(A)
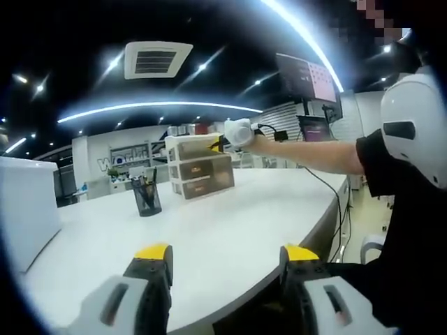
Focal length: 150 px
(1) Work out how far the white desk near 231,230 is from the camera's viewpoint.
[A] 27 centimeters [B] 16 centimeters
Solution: [A]
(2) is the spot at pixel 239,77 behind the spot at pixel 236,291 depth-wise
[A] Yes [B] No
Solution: [A]
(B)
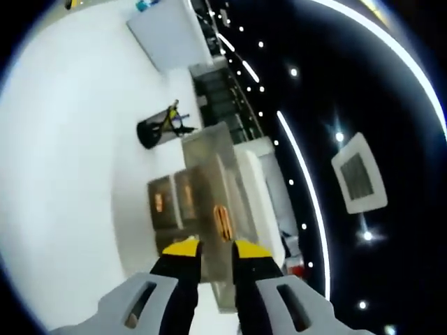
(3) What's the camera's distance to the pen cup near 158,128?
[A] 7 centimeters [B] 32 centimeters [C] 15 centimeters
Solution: [B]
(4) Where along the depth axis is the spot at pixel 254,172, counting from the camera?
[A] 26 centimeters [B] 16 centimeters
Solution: [A]
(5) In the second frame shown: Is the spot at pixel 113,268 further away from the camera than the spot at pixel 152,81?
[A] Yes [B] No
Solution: [B]
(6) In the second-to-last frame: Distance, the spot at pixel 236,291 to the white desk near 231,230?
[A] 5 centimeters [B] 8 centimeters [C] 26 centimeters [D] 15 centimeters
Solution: [D]
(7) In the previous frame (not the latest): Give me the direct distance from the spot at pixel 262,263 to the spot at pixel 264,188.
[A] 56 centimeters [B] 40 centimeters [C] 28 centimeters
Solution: [B]
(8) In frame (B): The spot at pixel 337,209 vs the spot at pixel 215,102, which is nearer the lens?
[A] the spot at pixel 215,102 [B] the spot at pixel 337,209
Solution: [B]
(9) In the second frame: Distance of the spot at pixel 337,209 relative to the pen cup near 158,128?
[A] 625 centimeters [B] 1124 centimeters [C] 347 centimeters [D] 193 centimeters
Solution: [C]
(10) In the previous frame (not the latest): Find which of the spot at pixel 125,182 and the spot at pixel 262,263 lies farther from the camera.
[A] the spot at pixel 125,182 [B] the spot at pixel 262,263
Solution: [A]
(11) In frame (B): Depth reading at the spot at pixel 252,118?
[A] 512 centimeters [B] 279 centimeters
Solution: [A]
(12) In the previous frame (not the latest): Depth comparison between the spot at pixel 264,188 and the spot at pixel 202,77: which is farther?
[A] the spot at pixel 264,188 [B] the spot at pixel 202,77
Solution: [B]
